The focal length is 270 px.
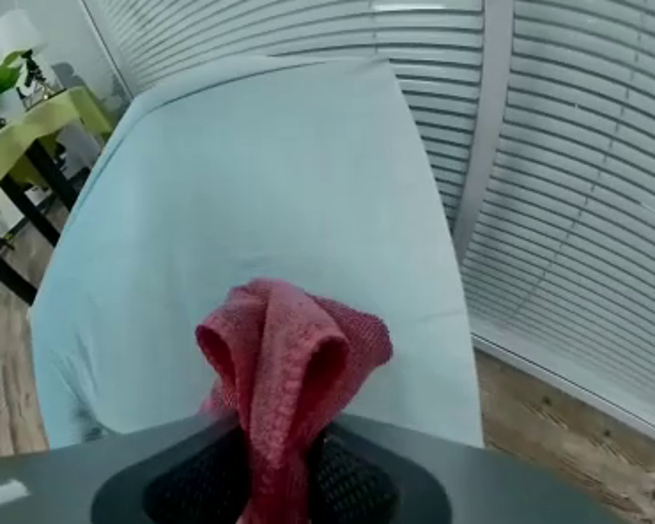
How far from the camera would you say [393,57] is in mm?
350

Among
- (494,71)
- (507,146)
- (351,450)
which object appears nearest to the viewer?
(351,450)

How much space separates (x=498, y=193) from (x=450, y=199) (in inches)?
3.16

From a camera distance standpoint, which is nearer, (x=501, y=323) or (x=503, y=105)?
(x=503, y=105)

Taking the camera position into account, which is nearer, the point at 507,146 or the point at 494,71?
the point at 494,71

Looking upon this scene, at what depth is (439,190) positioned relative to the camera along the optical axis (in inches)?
18.08

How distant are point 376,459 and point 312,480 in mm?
39

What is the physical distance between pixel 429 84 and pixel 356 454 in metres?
0.444

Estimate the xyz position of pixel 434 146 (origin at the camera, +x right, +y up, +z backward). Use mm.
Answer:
(176, 185, -412)

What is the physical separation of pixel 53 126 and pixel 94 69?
0.614m

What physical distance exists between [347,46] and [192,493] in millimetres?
523

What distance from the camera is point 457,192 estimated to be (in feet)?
1.452

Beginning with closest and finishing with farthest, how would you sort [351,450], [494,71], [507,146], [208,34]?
[351,450], [494,71], [507,146], [208,34]

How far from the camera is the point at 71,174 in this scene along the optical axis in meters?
2.076

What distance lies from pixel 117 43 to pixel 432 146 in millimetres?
1073

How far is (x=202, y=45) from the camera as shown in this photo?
0.489 meters

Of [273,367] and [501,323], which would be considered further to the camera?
[501,323]

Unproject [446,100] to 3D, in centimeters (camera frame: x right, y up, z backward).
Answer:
(17.9, 23.2, -35.1)

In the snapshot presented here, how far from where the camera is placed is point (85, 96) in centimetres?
61.2

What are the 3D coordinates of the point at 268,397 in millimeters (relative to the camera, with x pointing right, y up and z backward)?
(-17, -42, -76)

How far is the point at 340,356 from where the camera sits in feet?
0.255

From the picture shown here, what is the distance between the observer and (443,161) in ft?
1.385

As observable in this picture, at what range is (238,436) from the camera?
0.078 m
